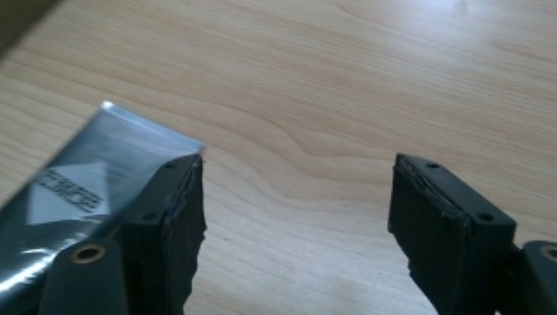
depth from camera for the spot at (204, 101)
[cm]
20.4 cm
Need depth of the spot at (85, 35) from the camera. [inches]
9.3 in
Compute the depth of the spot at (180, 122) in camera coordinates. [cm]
19.8 cm
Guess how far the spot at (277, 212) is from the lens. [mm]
170 mm
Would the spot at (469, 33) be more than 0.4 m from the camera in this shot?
no
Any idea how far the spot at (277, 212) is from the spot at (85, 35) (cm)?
17.3 cm
